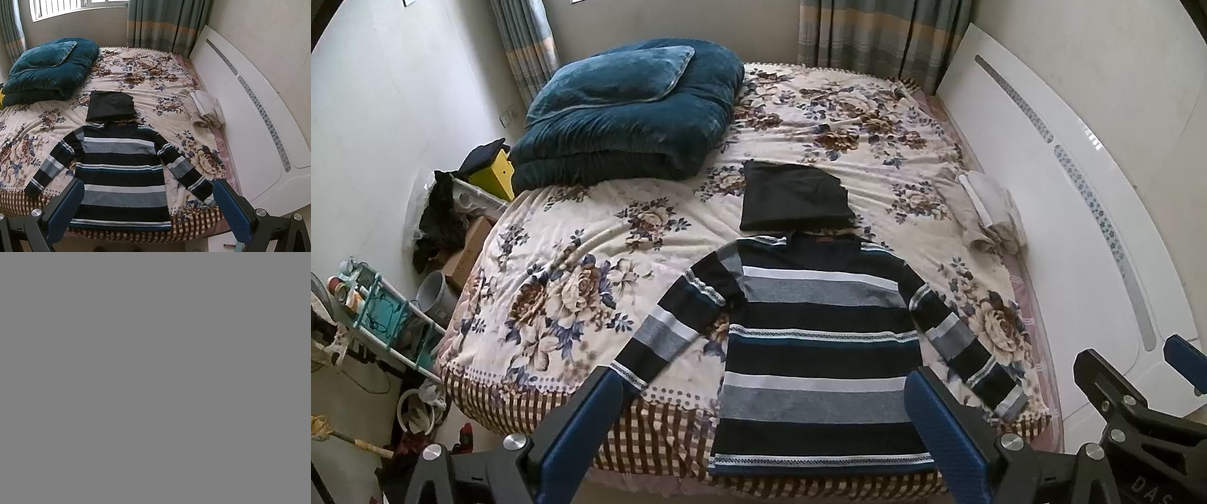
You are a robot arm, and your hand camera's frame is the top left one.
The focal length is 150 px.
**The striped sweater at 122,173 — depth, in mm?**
Approximately 681 millimetres.

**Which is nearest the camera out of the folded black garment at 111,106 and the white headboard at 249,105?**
I'd say the white headboard.

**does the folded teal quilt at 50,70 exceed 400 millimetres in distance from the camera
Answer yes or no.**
Yes

